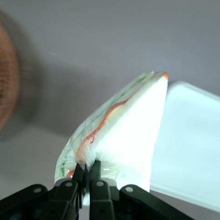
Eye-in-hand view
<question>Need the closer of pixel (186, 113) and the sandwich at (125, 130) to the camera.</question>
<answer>The sandwich at (125, 130) is closer.</answer>
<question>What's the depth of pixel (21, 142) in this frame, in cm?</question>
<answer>Depth: 39.9 cm.</answer>
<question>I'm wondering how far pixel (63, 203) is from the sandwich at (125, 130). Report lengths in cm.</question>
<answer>Estimated: 6.5 cm.</answer>
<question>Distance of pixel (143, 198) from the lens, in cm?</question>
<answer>I'd say 10.0 cm.</answer>
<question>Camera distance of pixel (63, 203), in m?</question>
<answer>The depth is 0.088 m.</answer>
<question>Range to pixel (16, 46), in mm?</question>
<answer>Around 345 mm.</answer>
